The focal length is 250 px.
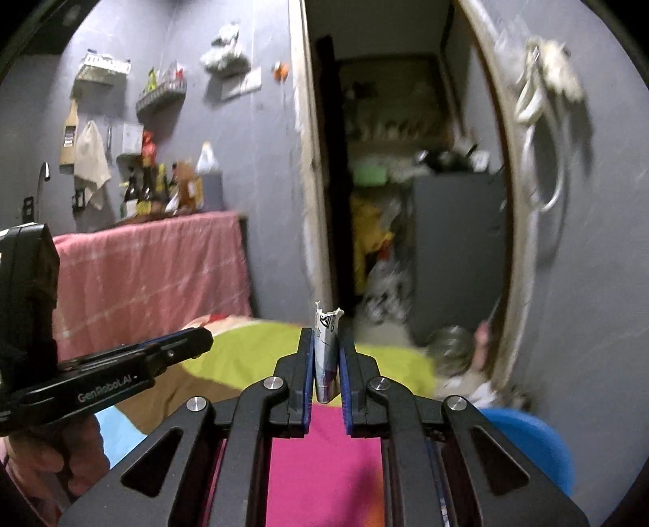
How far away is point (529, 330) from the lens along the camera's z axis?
2.079ft

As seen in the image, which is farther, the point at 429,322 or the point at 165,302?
the point at 429,322

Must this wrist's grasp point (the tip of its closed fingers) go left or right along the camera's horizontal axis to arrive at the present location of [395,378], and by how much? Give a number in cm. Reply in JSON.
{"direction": "right", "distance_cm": 8.3}

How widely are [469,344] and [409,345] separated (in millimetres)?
350

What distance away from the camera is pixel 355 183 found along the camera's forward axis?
5.783 feet

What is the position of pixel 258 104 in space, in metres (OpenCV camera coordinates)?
(-0.218, -0.567, 0.697)

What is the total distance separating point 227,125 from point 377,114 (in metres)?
1.428

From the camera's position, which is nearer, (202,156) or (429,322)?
(202,156)

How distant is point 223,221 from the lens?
676 millimetres

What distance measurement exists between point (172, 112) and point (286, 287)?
0.921m

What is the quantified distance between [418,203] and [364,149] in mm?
1045

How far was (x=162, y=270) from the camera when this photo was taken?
1.515ft

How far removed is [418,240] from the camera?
3.334 ft

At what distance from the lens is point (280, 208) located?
777 millimetres

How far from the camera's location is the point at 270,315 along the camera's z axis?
2.901ft

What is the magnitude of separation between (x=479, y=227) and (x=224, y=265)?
1.028 m

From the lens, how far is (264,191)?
77.4 cm

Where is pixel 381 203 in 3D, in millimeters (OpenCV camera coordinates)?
(439, -495, 1774)

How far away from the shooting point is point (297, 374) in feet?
0.283

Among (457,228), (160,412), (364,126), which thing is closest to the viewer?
(160,412)

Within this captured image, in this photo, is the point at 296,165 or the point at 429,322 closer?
the point at 296,165

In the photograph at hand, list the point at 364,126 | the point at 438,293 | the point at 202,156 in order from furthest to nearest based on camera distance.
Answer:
the point at 364,126 → the point at 438,293 → the point at 202,156

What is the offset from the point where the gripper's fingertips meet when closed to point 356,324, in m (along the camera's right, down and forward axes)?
(0.211, 0.294, 1.361)

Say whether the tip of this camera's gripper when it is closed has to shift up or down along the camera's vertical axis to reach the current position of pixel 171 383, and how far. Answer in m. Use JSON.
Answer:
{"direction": "down", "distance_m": 0.130}

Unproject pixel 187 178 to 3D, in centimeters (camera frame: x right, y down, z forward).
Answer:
(-44.2, -30.0, 69.8)

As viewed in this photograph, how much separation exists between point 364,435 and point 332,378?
0.107ft

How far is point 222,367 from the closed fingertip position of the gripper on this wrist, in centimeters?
28.6
